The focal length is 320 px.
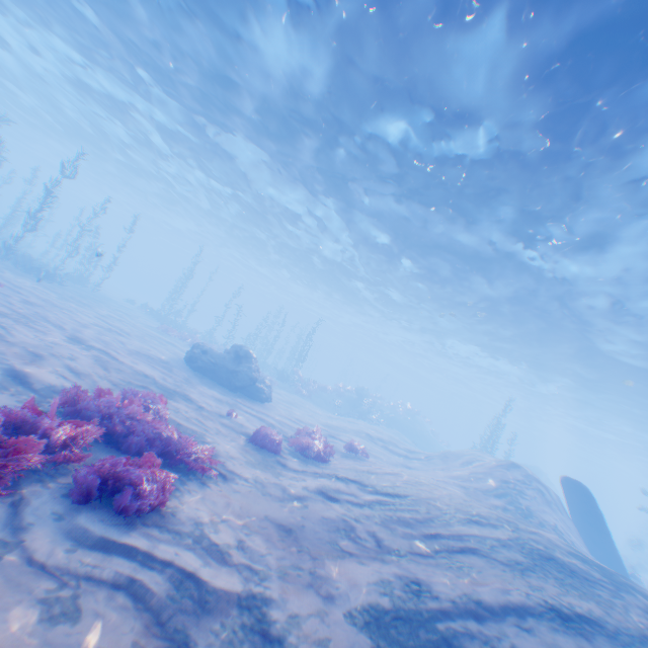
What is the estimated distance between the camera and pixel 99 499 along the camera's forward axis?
437 centimetres

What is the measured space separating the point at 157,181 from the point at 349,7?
31382mm

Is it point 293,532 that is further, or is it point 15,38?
point 15,38

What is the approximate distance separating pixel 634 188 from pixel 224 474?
581 inches

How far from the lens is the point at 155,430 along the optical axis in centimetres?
629

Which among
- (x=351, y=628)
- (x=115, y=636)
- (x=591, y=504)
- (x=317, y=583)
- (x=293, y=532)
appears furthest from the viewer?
(x=591, y=504)

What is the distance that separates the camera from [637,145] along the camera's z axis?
9.25 metres

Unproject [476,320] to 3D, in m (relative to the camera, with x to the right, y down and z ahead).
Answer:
(12.81, -0.30, 27.23)

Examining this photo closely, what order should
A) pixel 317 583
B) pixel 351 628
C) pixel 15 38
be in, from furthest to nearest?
pixel 15 38, pixel 317 583, pixel 351 628

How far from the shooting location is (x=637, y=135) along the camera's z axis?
9.02m

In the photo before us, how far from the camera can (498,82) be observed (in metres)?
9.48

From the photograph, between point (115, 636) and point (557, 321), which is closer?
point (115, 636)

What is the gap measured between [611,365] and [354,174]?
22272mm

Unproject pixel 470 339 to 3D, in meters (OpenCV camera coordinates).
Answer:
(14.77, 1.58, 32.72)

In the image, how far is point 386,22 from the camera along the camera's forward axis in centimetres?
945

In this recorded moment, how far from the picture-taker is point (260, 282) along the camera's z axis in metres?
62.2

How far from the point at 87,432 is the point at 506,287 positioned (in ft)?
70.2

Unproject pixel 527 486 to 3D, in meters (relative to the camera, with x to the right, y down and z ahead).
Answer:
(7.54, 6.04, 12.04)

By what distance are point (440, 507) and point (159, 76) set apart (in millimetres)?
22894

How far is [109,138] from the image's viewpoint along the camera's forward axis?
29.2 m

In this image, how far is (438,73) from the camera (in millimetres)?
10062

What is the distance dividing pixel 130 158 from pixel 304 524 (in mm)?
37366

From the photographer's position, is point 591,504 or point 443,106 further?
point 591,504
